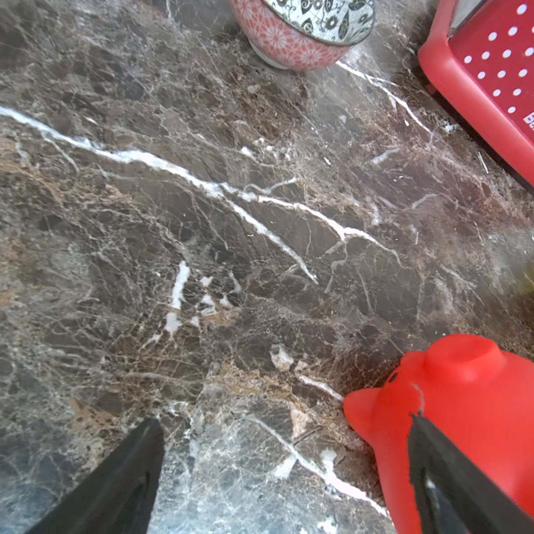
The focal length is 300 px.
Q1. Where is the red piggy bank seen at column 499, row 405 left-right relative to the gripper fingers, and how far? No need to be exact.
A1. Right 4 in

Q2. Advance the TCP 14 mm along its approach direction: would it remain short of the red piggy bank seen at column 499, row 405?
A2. Yes

